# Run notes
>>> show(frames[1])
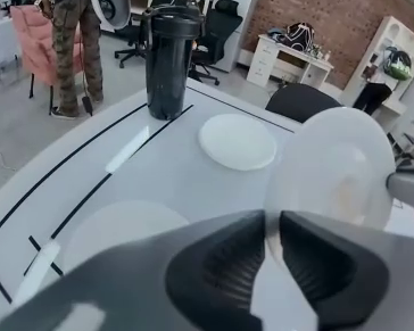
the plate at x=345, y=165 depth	0.11 meters
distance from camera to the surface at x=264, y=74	2.20 meters
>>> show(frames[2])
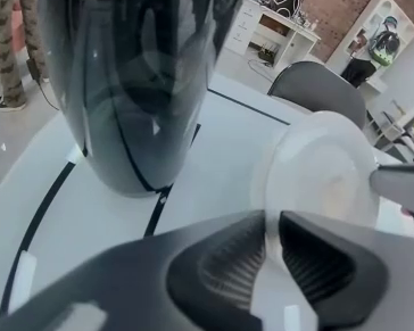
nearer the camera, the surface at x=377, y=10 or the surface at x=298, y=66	the surface at x=298, y=66
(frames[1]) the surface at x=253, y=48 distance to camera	2.40 meters
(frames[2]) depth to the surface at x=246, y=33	1.76 meters
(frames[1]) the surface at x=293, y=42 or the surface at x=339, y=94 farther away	the surface at x=339, y=94
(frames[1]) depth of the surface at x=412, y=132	1.40 meters
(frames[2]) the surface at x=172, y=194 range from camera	0.14 meters
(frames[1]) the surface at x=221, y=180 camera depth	0.27 meters
